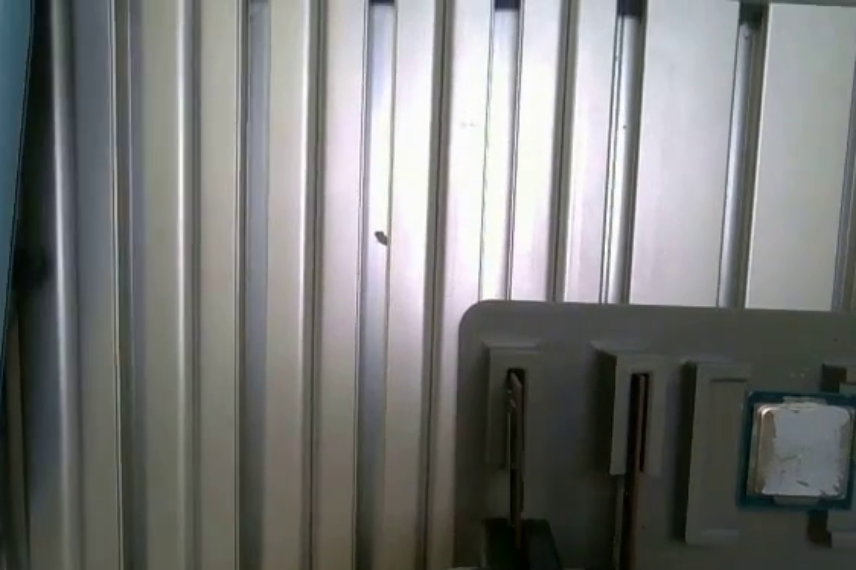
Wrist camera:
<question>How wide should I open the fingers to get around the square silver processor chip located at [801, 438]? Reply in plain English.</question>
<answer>Close to 0.033 m.</answer>
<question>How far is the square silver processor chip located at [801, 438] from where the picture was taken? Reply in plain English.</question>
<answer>0.185 m from the camera.</answer>
